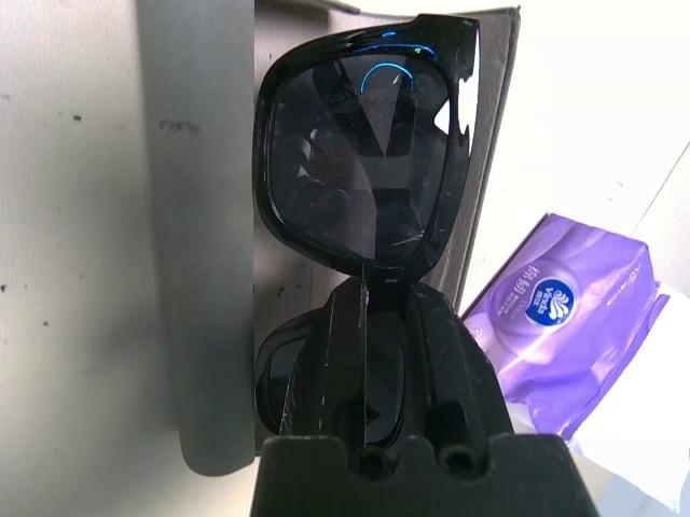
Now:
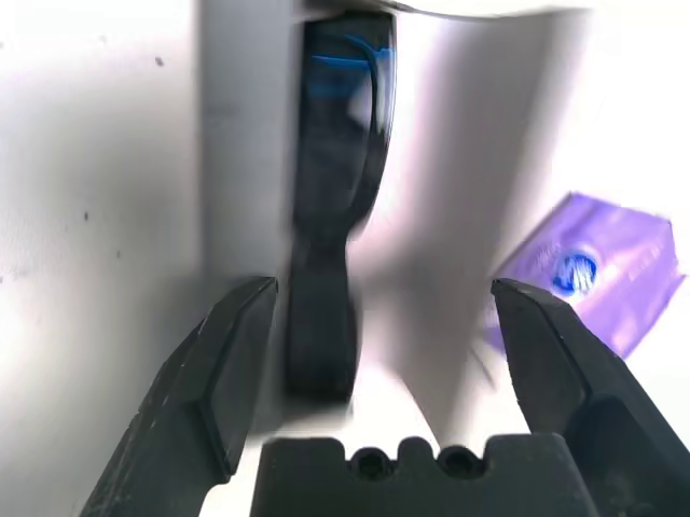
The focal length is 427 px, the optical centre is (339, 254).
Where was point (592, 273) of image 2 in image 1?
[569, 300]
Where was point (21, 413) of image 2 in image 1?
out of view
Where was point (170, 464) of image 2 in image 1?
on the gripper
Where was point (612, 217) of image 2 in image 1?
[588, 239]
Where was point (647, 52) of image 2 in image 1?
[616, 70]
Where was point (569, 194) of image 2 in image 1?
[546, 217]
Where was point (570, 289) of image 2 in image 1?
[547, 318]
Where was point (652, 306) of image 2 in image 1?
[632, 331]
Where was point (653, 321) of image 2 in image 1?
[634, 347]
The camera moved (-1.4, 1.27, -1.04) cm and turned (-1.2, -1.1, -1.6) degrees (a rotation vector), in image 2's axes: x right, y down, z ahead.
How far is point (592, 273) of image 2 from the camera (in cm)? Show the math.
In image 1: (569, 300)
Lens distortion: small
Without the rotation = (569, 300) rotated by (1.2, 1.1, 1.6) degrees = (578, 298)
Shift in y = 298 − 273 = 25 px
Pixels from centre = 298 − 254 = 44 px
Depth = (focal length × move down − pixels from centre × move ahead) ÷ shift = (427 × 1.27 − 44 × (-1.04)) ÷ 25 = (542.29 − (-45.76)) ÷ 25 = 588.05 ÷ 25 = 23.5 cm
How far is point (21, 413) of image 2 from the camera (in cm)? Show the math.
In image 1: out of view, so can't triangulate
Depth ≈ 12.9 cm
